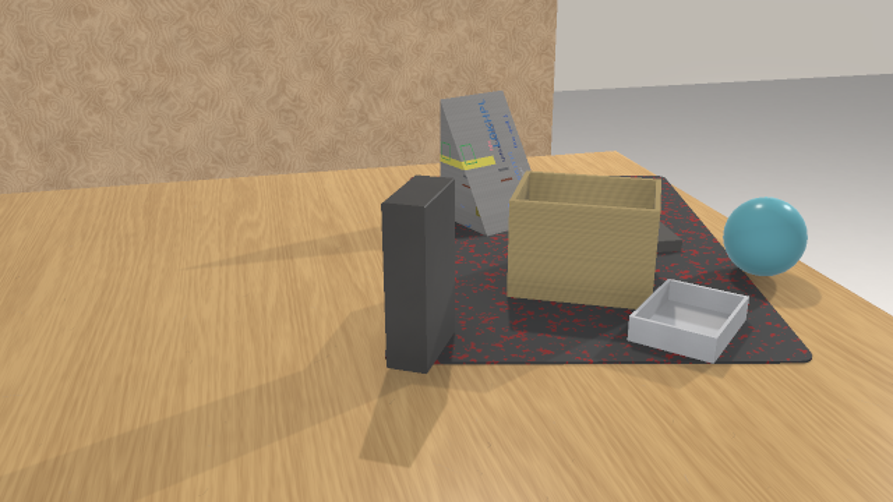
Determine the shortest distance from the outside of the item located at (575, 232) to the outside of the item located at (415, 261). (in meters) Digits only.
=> 0.079
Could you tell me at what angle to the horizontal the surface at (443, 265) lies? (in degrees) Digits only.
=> 90
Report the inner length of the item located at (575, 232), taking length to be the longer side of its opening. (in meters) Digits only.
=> 0.111
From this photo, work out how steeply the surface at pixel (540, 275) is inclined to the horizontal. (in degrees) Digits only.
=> 90
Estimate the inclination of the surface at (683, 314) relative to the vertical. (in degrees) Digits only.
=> 90
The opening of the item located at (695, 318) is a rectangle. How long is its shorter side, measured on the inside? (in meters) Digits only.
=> 0.061
